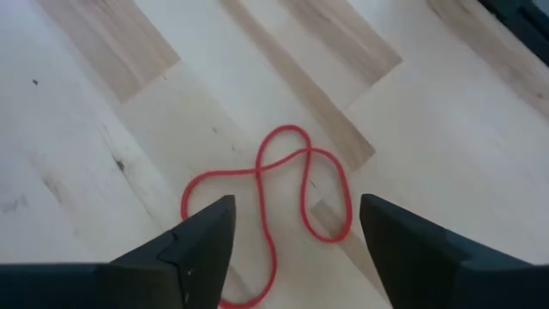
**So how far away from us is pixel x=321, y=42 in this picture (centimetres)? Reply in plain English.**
The camera sees pixel x=321, y=42 at a depth of 14.5 centimetres.

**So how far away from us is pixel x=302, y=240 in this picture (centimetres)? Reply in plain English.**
The camera sees pixel x=302, y=240 at a depth of 12.9 centimetres.

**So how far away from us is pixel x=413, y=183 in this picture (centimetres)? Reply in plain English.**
The camera sees pixel x=413, y=183 at a depth of 13.3 centimetres.

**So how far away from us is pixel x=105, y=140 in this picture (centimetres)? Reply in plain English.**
The camera sees pixel x=105, y=140 at a depth of 13.6 centimetres.

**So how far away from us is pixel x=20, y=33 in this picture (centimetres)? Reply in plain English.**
The camera sees pixel x=20, y=33 at a depth of 14.5 centimetres.

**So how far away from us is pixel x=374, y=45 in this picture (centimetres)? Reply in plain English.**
The camera sees pixel x=374, y=45 at a depth of 14.4 centimetres.

